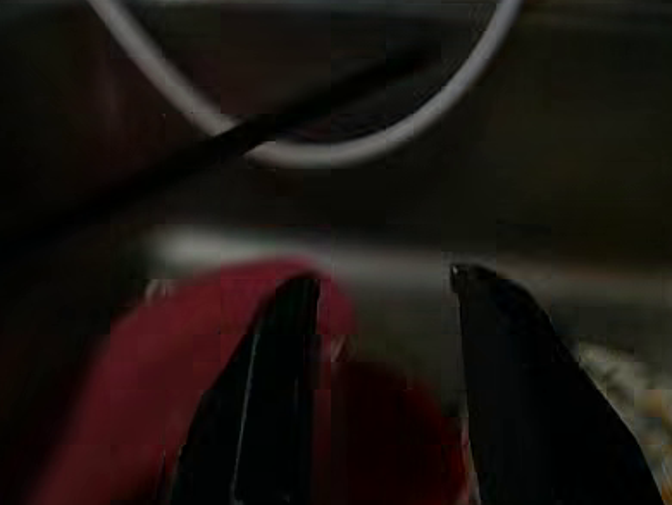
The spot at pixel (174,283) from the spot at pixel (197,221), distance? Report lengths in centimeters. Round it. 4 centimeters
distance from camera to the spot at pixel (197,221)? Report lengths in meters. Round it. 0.45 meters
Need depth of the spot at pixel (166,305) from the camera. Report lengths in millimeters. 405 millimeters
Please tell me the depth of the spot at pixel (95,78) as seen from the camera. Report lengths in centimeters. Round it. 38 centimeters
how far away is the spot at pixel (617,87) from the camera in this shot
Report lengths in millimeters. 375 millimeters
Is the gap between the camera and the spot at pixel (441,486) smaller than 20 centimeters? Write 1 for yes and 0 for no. 0
